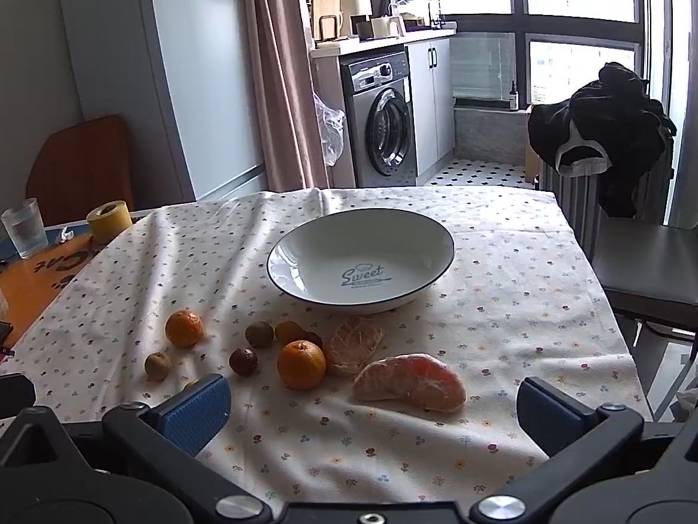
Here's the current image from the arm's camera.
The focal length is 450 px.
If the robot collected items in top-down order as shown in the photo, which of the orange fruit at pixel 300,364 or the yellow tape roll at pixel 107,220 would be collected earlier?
the yellow tape roll
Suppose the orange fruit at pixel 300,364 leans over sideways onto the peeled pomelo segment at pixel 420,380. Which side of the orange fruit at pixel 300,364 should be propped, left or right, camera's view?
right
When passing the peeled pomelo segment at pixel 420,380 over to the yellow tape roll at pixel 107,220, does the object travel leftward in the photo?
yes
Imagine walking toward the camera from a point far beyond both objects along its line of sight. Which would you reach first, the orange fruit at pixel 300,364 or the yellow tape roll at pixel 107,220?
the yellow tape roll
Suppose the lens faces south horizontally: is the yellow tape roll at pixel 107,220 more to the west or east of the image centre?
east
